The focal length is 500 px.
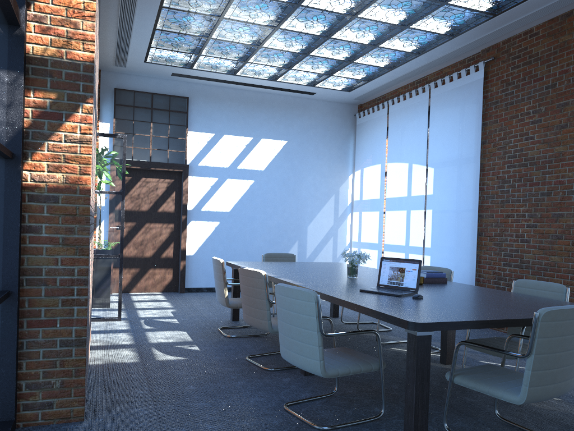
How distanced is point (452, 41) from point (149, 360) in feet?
19.0

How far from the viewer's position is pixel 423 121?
8386 millimetres

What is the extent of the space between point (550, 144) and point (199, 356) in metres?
4.85

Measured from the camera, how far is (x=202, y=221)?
960 centimetres

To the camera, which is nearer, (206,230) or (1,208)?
(1,208)

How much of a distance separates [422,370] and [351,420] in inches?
32.0

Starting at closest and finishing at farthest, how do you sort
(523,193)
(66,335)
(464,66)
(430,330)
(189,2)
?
(430,330), (66,335), (189,2), (523,193), (464,66)

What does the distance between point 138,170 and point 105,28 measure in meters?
2.84

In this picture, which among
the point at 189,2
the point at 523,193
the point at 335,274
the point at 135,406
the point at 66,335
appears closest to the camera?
the point at 66,335

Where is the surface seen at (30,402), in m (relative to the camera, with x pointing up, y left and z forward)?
(-1.06, 1.63, 3.15)

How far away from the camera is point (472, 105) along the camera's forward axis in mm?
7287

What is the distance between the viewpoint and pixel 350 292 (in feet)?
13.3

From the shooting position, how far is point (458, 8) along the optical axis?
19.6 ft

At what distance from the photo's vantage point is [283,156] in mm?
10145

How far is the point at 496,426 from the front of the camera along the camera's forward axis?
3425 mm

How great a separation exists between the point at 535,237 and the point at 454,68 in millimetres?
3120

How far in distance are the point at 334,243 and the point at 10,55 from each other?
818 cm

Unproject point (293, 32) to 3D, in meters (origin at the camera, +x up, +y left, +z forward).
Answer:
(2.81, -0.09, 6.89)

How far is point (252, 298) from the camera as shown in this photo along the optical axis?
4.64 meters

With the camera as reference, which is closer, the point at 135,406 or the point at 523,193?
the point at 135,406

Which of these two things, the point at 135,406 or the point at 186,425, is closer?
the point at 186,425

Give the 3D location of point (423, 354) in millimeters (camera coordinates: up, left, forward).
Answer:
(-698, -797, 2901)

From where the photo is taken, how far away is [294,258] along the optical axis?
25.0ft
